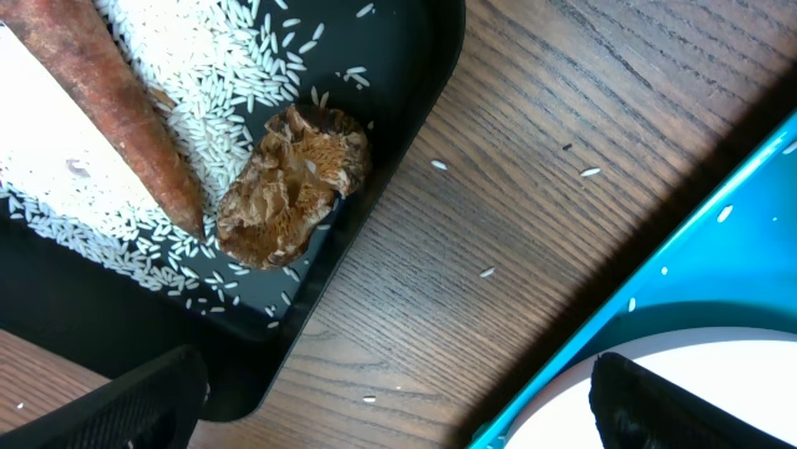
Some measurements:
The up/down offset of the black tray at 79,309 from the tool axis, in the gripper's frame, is 3.6 cm down.
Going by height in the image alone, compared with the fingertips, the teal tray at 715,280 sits higher.
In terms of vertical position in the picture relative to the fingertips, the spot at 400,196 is further up.
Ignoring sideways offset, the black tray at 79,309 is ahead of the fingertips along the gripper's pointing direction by 6.8 cm.
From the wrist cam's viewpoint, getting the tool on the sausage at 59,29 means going up.
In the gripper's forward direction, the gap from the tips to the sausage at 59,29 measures 7.0 cm.
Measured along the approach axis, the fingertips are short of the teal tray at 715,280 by 6.1 cm.
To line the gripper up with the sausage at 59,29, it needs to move 10.7 cm to the left.
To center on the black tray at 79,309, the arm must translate left.
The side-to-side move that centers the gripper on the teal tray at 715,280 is 12.5 cm to the right.
